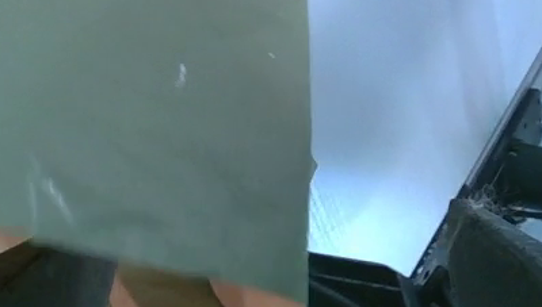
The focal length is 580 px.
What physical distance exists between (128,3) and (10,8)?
0.045 meters

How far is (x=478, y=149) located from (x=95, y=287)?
0.477 meters

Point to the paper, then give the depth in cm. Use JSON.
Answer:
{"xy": [7, 19], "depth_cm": 19.9}

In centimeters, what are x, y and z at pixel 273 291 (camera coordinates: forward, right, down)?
(27.8, 0.1, 6.6)

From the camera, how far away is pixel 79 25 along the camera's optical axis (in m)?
0.216

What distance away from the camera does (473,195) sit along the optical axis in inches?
21.02

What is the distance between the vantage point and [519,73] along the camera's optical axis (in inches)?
23.36

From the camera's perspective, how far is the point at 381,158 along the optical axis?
0.408m

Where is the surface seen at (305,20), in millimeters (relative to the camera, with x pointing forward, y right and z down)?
(317, 19, -73)

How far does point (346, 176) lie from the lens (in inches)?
14.85

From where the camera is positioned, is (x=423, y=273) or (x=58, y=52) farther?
(x=423, y=273)

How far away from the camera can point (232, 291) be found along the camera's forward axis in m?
0.274

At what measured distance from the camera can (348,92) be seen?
0.365 meters

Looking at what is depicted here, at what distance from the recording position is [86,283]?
124 millimetres

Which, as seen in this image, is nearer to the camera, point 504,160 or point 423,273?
point 423,273

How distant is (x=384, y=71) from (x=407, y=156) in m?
0.078

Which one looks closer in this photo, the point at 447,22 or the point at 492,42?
the point at 447,22

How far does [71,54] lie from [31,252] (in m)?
0.125
